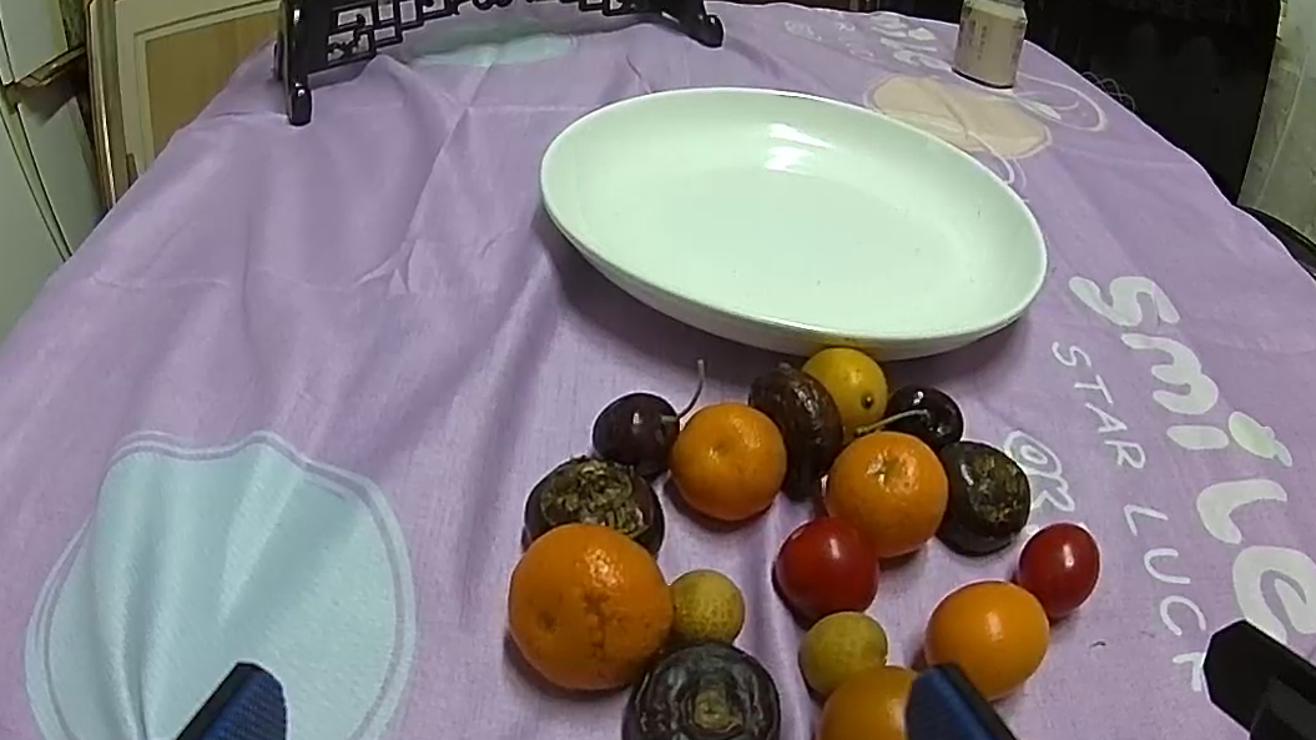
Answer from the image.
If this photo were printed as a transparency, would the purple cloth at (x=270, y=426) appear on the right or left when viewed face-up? Left
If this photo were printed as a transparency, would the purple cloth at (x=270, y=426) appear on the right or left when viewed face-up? Left
